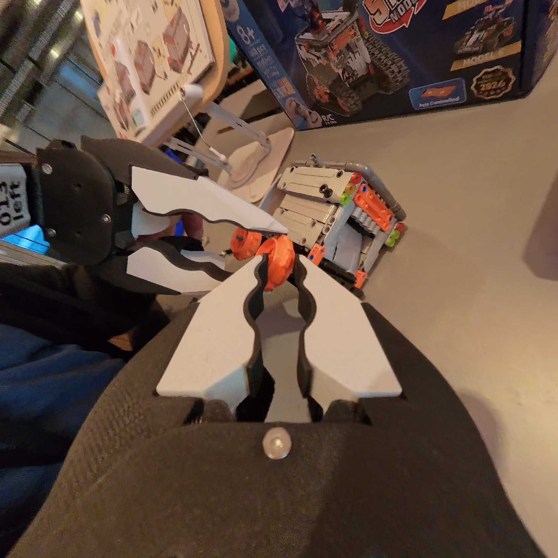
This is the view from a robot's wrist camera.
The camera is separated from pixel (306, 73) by 314 mm.
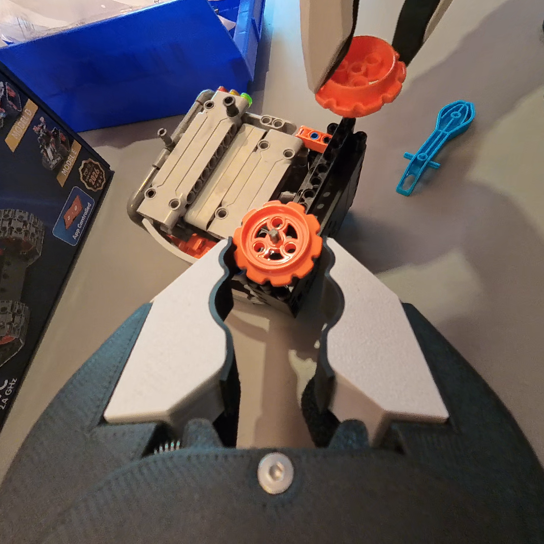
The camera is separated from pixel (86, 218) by 295 mm.
